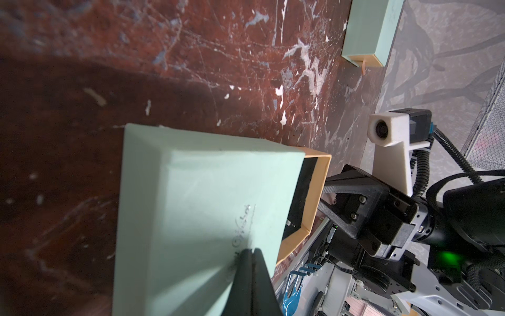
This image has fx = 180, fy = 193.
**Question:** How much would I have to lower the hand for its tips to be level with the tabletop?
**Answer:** I'd estimate 3.7 cm.

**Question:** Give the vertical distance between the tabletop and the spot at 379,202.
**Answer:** It's 8.0 cm up.

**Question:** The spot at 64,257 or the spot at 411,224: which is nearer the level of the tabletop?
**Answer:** The spot at 64,257 is lower.

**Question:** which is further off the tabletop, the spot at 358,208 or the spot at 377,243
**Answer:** It's the spot at 377,243.

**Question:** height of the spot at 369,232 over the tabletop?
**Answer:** It's 8.1 cm up.

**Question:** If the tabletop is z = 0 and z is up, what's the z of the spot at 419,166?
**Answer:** Its height is 10.4 cm.

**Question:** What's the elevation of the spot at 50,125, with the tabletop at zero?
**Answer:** Its height is 0.0 cm.

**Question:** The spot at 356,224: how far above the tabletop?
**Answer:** It's 6.6 cm up.

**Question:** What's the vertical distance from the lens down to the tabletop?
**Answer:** It's 8.1 cm up.

